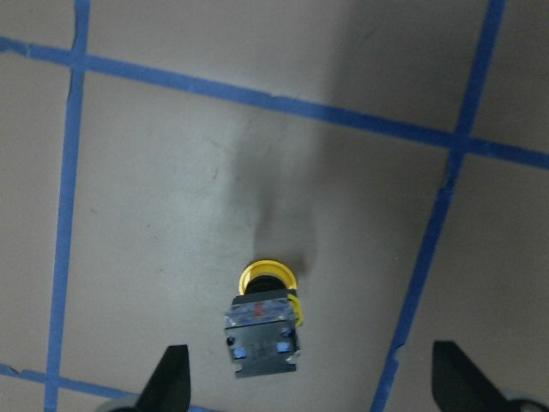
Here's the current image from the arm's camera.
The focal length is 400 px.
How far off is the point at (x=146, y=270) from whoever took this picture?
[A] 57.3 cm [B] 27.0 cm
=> B
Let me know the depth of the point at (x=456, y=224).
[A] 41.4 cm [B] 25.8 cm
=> B
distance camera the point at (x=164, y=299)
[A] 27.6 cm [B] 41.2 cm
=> A
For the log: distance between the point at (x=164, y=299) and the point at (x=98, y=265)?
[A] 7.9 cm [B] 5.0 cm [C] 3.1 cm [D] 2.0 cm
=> B
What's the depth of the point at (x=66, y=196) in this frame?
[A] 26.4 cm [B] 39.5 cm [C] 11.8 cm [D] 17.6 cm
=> A
